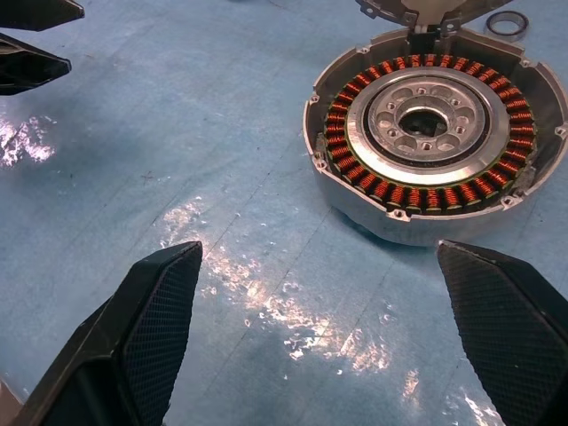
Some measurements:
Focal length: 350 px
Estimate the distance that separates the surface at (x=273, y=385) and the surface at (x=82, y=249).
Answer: 148 millimetres
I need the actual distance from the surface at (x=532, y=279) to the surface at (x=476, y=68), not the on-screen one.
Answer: 127 millimetres
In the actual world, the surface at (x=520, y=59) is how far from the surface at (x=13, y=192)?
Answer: 328 millimetres
